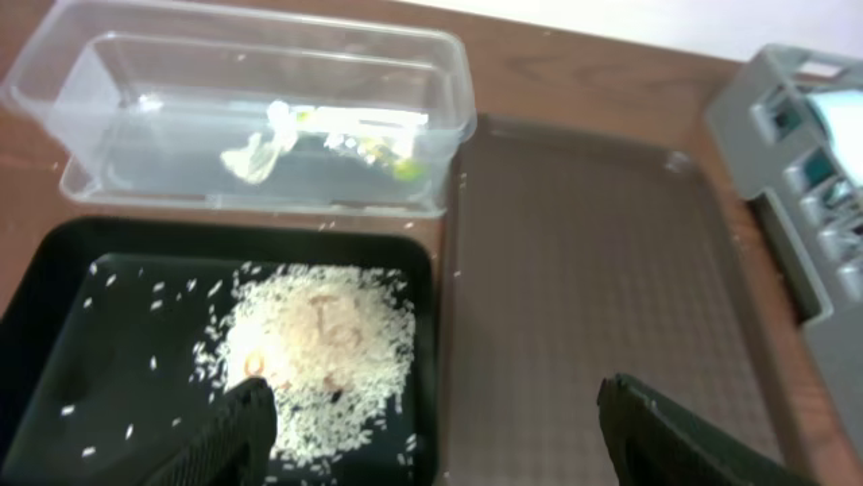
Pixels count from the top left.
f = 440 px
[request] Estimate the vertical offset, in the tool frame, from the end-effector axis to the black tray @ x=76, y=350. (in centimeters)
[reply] Move 12.4 cm down.
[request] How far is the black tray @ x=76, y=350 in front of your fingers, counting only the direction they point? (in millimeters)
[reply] 163 mm.
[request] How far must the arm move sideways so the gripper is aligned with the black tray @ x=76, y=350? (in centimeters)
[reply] Best guess: 24.6 cm left.
